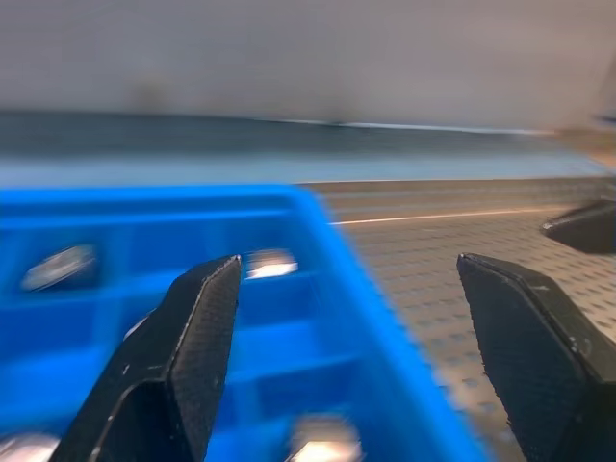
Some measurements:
> In terms of distance from the camera, does pixel column 440, row 268 exceed pixel column 298, row 413?
yes
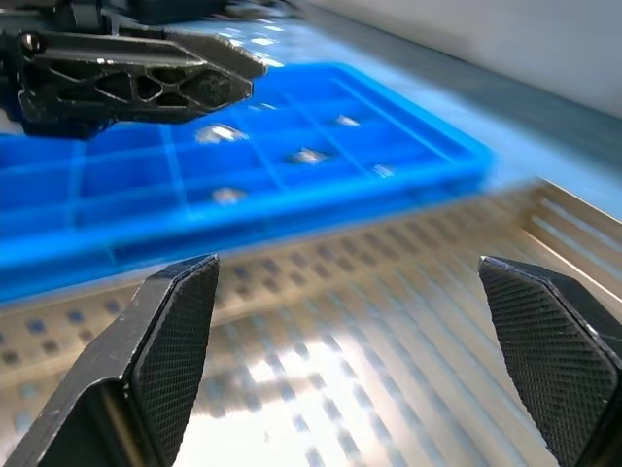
> In terms of distance from the camera, does pixel column 160, row 440 exceed pixel column 182, row 239?
no
